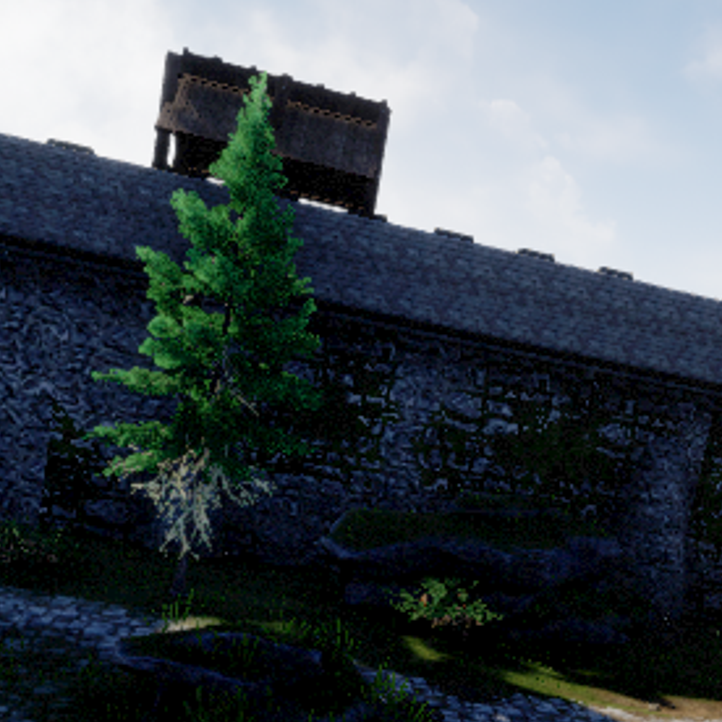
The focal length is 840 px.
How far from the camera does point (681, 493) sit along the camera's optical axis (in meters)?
25.6

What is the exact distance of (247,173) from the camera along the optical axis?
1828cm

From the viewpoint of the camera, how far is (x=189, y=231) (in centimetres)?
1859

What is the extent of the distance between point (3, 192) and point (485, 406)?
14.5 meters

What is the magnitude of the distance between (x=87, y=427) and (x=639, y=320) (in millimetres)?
16894

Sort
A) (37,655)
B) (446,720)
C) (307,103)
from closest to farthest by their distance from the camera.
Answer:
(446,720), (37,655), (307,103)

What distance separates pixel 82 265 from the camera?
2554 cm

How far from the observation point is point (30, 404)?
25782mm

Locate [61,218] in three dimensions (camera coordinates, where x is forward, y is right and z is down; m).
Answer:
(25.49, -7.91, -3.56)

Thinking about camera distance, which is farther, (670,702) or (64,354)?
(64,354)

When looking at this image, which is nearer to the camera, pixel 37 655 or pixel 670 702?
pixel 37 655

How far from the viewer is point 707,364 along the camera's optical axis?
26.1 metres

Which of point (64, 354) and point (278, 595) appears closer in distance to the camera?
point (278, 595)

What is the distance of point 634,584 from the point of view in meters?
24.7

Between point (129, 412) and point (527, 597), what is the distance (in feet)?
42.6

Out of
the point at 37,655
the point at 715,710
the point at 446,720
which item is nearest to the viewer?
the point at 446,720

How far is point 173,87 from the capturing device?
2658 centimetres

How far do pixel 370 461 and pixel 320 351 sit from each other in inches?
142

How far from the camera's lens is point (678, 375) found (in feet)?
85.2

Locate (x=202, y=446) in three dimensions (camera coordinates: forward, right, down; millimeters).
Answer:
(17016, -3013, 1767)

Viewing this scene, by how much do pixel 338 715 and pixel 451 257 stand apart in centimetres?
1778

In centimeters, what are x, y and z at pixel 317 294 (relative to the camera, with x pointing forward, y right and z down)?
(2568, -109, -175)

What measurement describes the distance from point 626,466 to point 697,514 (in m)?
3.03
